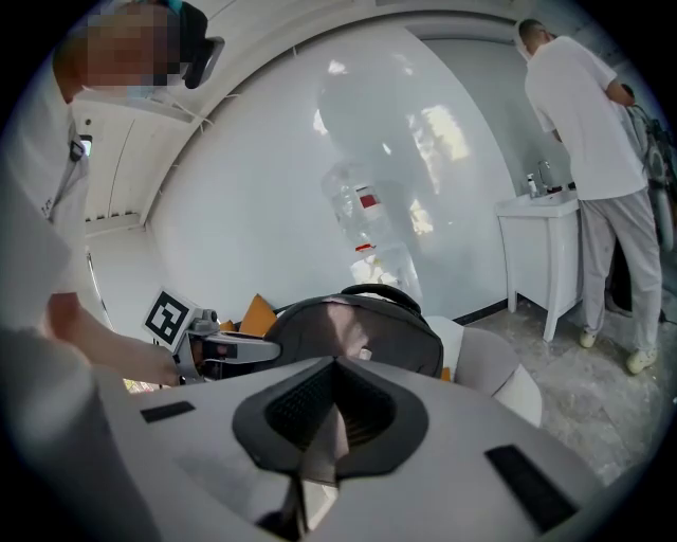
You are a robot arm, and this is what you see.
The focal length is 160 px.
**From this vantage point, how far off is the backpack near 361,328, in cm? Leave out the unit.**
22.6

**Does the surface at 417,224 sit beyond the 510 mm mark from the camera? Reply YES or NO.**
YES.

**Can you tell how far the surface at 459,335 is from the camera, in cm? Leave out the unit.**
55.4

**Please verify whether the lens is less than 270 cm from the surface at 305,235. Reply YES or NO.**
YES.

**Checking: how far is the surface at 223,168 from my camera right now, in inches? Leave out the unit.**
40.5

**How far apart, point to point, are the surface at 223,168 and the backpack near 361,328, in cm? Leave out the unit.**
162.7

